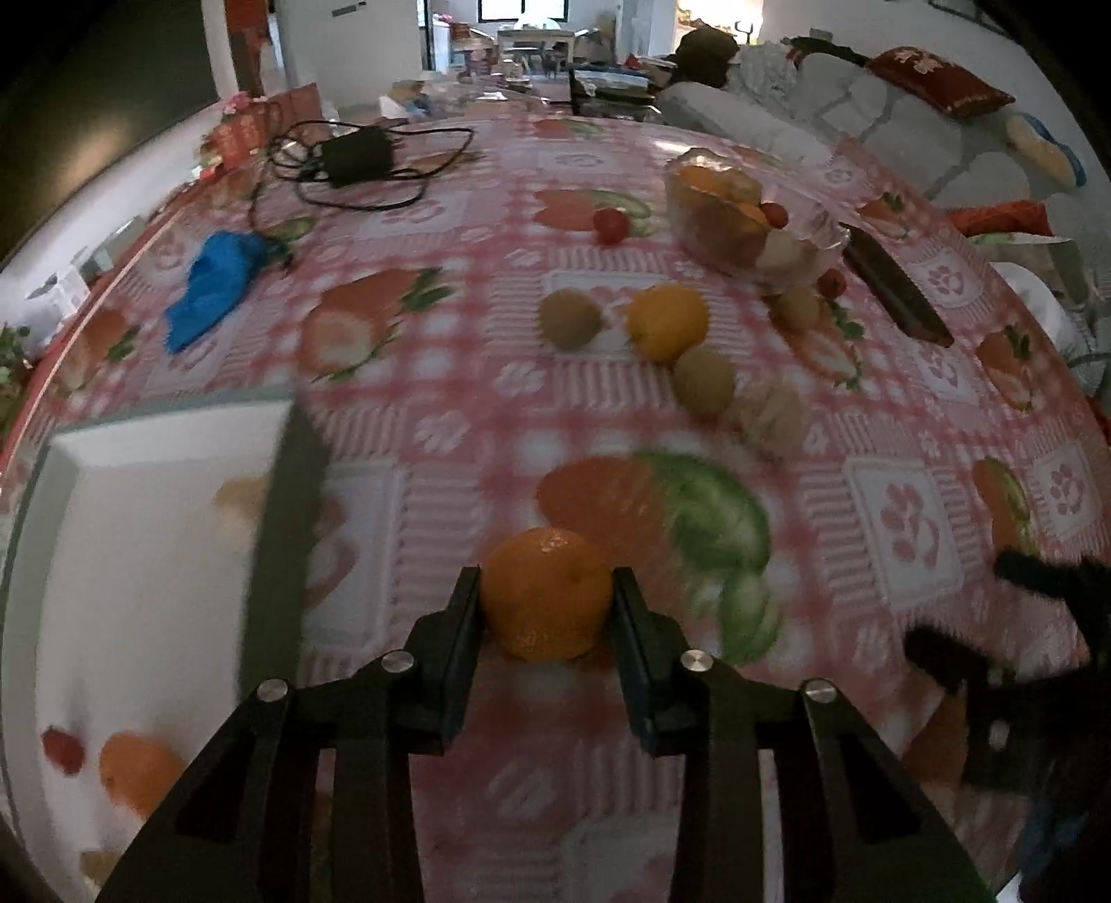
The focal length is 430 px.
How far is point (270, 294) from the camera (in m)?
0.206
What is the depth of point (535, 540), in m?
0.105
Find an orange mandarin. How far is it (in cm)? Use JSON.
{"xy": [545, 590], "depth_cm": 9.6}
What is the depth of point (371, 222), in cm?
24.5
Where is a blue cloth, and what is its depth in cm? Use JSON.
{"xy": [212, 285], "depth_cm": 19.7}
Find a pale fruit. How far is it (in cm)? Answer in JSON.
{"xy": [771, 417], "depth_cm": 16.4}
